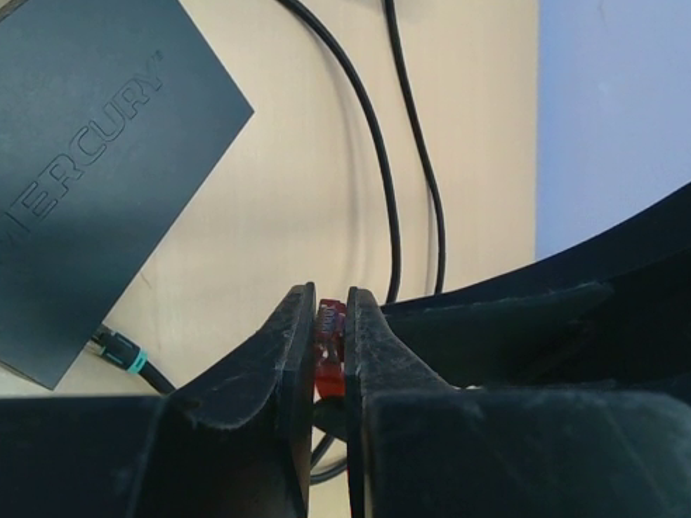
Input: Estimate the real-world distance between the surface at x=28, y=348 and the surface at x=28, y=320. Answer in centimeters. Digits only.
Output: 1.0
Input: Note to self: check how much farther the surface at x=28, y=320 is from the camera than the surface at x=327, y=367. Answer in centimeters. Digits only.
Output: 7.2
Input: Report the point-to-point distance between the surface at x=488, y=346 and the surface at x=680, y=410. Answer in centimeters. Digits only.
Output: 14.3
